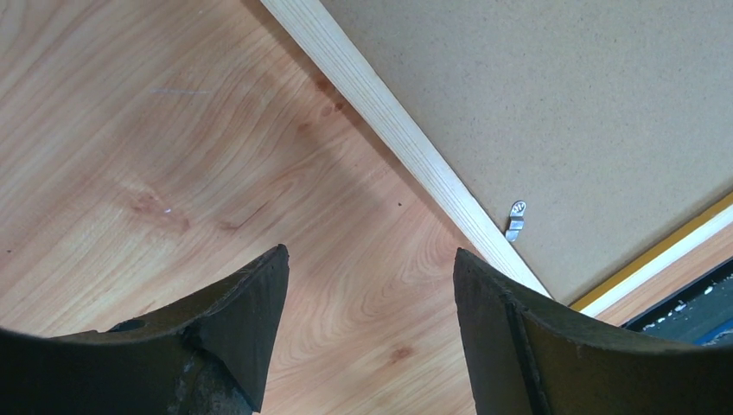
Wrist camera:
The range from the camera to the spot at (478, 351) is 0.113 meters.
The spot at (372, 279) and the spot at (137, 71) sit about 0.145 meters from each other.
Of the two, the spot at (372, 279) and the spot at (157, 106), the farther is the spot at (372, 279).
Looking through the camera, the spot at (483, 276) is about 0.111 meters away.
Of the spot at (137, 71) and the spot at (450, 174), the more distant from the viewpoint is the spot at (450, 174).
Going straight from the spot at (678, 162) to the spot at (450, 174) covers 0.143 meters.
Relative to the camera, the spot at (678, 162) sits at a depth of 0.214 meters.
